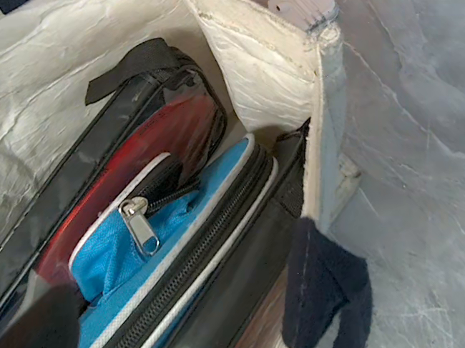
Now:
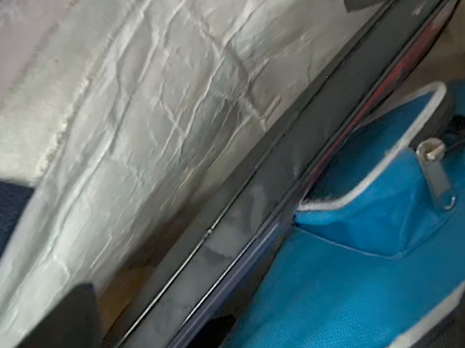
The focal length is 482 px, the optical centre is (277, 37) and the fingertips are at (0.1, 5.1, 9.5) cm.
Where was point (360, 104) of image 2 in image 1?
[92, 178]
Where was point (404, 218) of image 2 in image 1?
[109, 264]
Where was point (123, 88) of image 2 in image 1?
out of view
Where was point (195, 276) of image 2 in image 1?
out of view
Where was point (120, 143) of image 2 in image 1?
out of view
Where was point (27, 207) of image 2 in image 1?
out of view
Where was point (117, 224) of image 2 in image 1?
out of view
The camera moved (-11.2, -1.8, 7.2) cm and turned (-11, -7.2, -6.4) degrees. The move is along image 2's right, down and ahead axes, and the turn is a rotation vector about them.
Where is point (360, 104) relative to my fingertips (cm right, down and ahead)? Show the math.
Same point in image 1: (92, 178)
Lens distortion: small
Without the rotation = (92, 178) rotated by (11, 7.2, 6.4) degrees = (155, 62)
Parallax in x = 155 - 360 = -205 px
Pixels from centre = 155 - 277 = -122 px
Depth = (focal length * move right - pixels from centre * move ahead) / parallax = (482 * (-11.2) - (-122) * 7.2) / (-205) = (-5398.4 - (-878.4)) / (-205) = -4520 / (-205) = 22.0 cm
Right of the camera ~ 3.8 cm
Down from the camera ~ 2.9 cm
From the fingertips = (right, down, depth) - fingertips = (3.8, 2.9, 22.0) - (0.1, 5.1, 9.5) = (3.7, -2.2, 12.5) cm
Between the fingers? no
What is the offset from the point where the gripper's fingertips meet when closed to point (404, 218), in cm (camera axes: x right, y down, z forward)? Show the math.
Same point in image 1: (109, 264)
Lens distortion: small
Without the rotation = (109, 264) rotated by (11, 7.2, 6.4) degrees = (166, 139)
Parallax in x = 166 - 404 = -238 px
Pixels from centre = 166 - 277 = -111 px
Depth = (focal length * move right - pixels from centre * move ahead) / parallax = (482 * (-11.2) - (-111) * 7.2) / (-238) = (-5398.4 - (-799.2)) / (-238) = -4599.2 / (-238) = 19.3 cm
Right of the camera ~ 5.1 cm
Down from the camera ~ 6.8 cm
From the fingertips = (right, down, depth) - fingertips = (5.1, 6.8, 19.3) - (0.1, 5.1, 9.5) = (5.0, 1.7, 9.8) cm
Between the fingers? no
